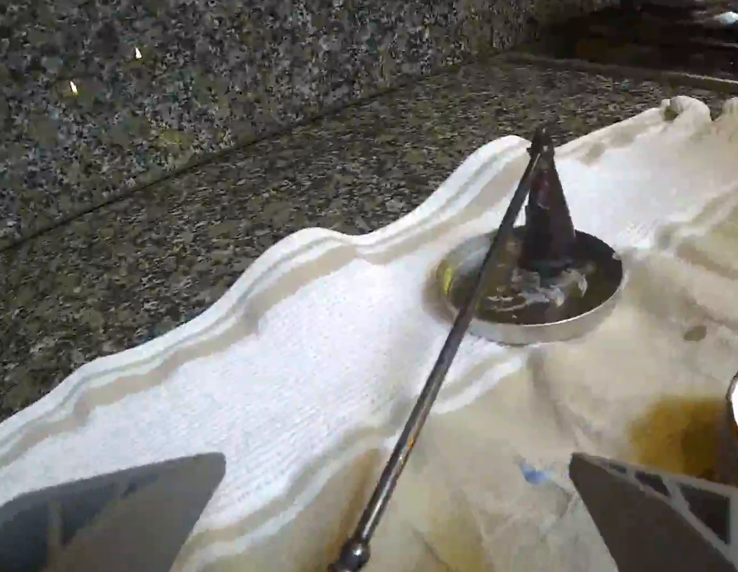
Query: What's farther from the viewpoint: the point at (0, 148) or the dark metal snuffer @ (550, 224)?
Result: point at (0, 148)
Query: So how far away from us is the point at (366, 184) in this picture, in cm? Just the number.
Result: 39.1
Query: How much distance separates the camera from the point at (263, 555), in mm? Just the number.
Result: 156
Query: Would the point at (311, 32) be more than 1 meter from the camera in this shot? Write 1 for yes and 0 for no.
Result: 0
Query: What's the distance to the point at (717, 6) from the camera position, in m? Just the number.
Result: 0.494
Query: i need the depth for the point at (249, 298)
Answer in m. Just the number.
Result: 0.266
